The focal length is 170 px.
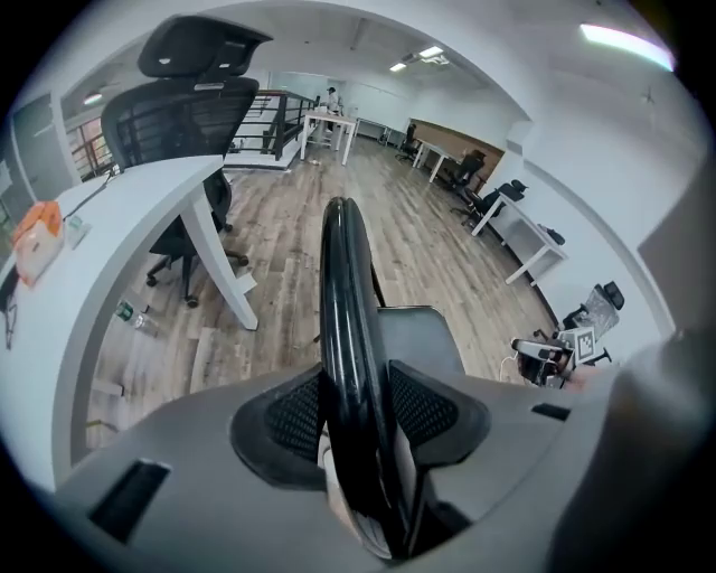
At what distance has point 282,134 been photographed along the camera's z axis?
1677mm

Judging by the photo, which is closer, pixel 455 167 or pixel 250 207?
pixel 250 207

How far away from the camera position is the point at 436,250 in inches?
65.60

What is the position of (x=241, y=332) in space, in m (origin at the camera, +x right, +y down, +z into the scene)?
(-0.572, 0.258, 0.711)

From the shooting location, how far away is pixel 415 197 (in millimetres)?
2477

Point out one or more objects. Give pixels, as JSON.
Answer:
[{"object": "backrest", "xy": [341, 280]}]

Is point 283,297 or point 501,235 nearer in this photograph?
point 283,297

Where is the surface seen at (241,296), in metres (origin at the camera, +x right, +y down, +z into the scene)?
(-0.435, 0.058, 0.554)

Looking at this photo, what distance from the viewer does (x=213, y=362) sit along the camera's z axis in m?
0.588

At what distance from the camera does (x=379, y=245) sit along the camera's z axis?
1437mm

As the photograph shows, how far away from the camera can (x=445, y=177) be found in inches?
144.89

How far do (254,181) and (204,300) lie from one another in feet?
5.155

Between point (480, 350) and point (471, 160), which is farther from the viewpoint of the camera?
point (471, 160)

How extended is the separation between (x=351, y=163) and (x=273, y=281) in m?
2.862

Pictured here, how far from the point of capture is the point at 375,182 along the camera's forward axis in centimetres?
239.1

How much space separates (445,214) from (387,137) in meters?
5.075

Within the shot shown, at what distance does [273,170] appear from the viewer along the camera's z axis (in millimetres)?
1881

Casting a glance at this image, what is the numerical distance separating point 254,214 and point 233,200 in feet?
1.232
